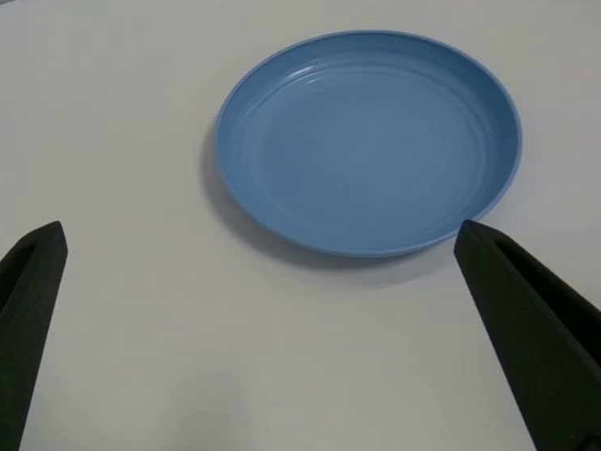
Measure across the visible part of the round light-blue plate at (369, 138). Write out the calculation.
Real span ≈ 19.4 cm
Edges: (215, 144), (520, 144)
Span in pixels = 520 - 215 = 305 px
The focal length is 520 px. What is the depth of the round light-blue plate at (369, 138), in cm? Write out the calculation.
Distance from the camera = focal length · real span / span in pixels = 520 · 19.4 / 305 = 33.1 cm
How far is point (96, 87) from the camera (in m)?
0.45
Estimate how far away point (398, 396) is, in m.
0.28
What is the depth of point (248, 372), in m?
0.30
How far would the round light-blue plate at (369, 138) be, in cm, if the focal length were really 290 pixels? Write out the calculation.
Distance from the camera = focal length · real span / span in pixels = 290 · 19.4 / 305 = 18.4 cm
